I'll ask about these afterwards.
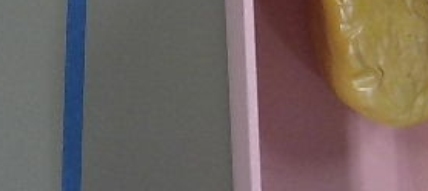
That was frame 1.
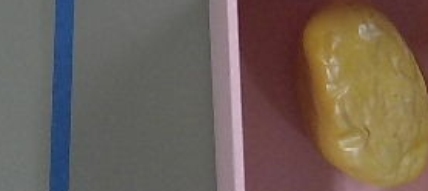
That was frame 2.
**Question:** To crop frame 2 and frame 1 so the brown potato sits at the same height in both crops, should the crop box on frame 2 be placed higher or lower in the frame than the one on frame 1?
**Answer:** lower

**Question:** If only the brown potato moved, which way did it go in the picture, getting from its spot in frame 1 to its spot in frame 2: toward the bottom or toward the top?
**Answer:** toward the bottom

